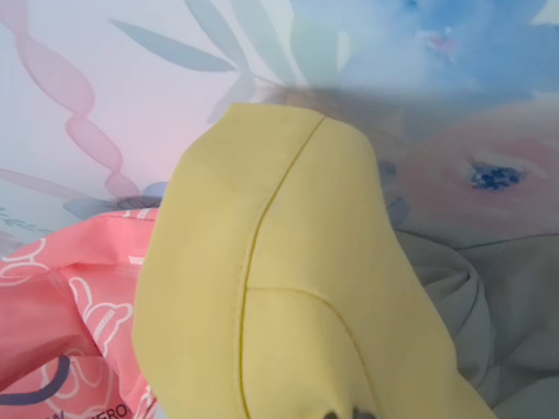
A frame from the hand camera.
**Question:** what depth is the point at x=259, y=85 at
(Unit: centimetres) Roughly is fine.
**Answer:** Roughly 20 cm.

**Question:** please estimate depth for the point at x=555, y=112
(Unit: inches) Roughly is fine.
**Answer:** Roughly 6 in.

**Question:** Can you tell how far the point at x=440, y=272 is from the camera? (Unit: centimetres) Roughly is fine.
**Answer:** Roughly 26 cm.

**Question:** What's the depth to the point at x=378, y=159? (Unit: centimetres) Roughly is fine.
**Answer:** Roughly 22 cm.

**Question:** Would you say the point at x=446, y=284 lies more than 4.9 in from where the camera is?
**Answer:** Yes.

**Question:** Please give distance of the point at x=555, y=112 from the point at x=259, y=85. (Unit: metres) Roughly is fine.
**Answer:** Roughly 0.12 m.

